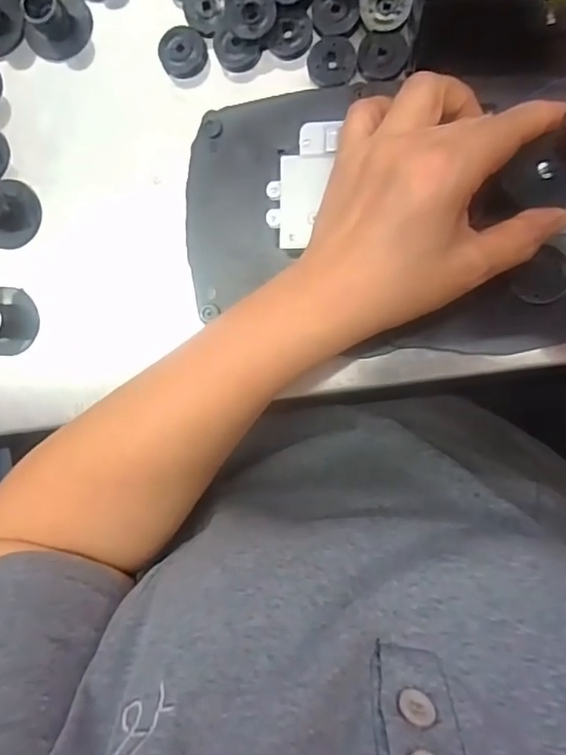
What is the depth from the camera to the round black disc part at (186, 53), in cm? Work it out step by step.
Edge pixels: (183, 25), (183, 80)
Physical span across the line of sight ≈ 3.2 cm
Span in pixels = 80 − 25 = 55 px
Focal length ≈ 590 px
Depth = focal length × physical span / span in pixels = 590 × 3.2 / 55 = 34.3 cm
